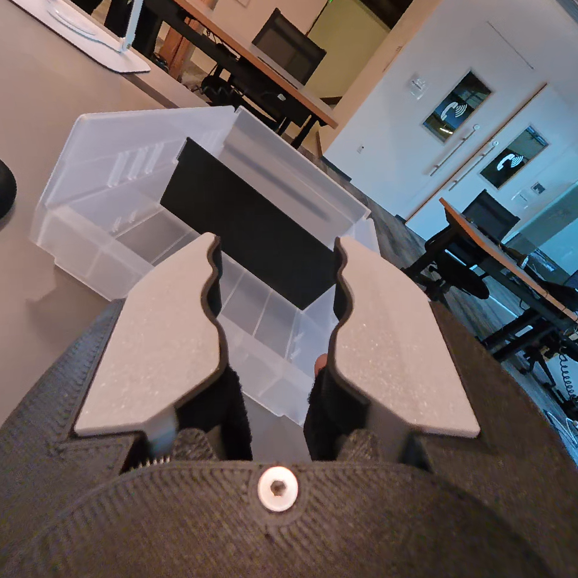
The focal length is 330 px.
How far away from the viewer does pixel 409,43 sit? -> 383.1 cm.
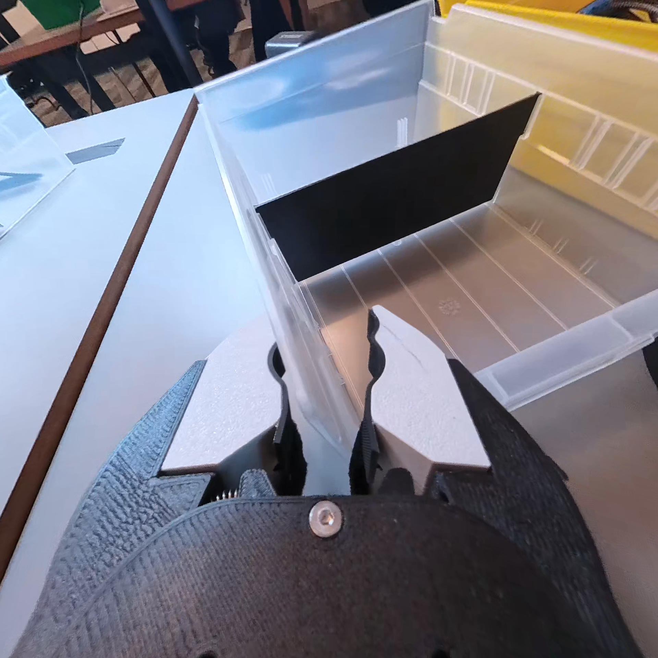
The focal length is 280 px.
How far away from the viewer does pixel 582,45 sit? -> 14.8 cm.
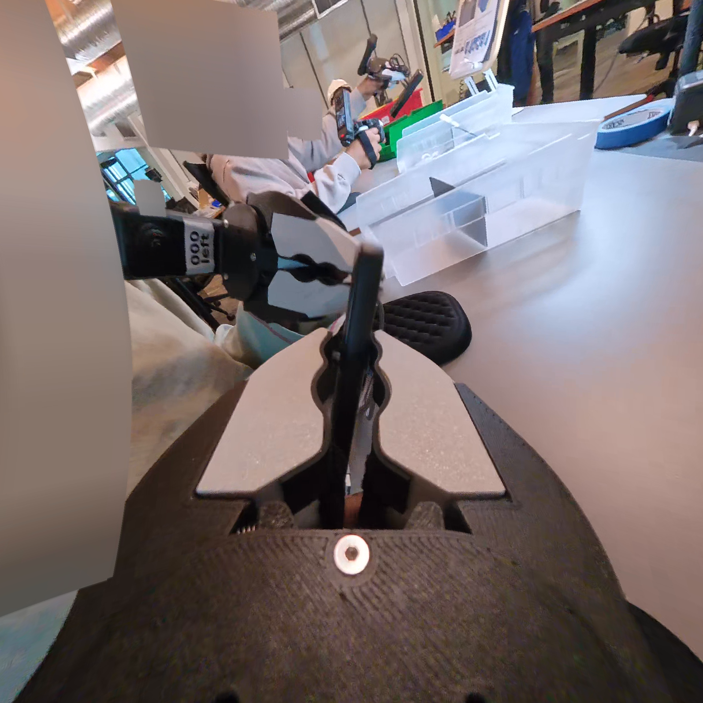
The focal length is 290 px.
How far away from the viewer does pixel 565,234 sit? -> 38.2 cm.
